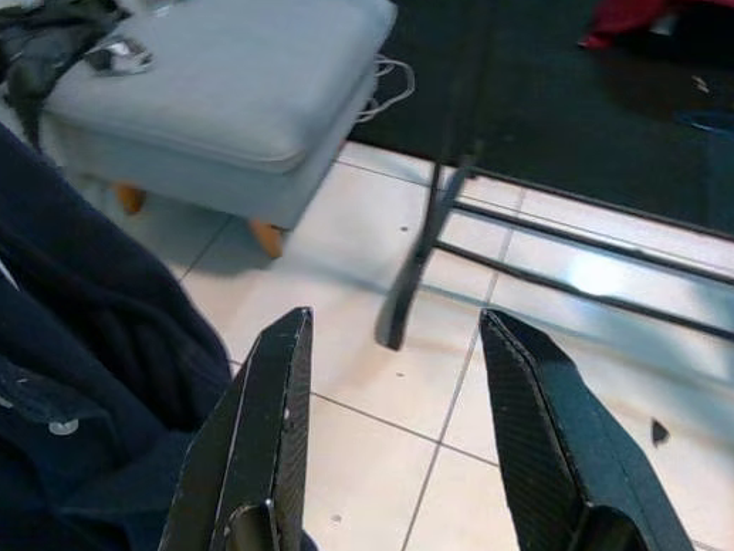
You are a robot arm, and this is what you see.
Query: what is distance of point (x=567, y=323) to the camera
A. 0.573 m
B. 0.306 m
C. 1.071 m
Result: C. 1.071 m
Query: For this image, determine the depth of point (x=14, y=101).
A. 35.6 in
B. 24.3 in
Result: A. 35.6 in
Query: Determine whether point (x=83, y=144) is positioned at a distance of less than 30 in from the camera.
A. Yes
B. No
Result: B. No
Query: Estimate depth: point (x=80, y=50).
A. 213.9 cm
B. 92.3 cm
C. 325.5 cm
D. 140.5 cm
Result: B. 92.3 cm
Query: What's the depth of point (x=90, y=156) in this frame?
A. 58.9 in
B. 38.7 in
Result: B. 38.7 in
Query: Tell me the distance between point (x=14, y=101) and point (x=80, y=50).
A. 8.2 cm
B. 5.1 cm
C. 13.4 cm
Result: C. 13.4 cm
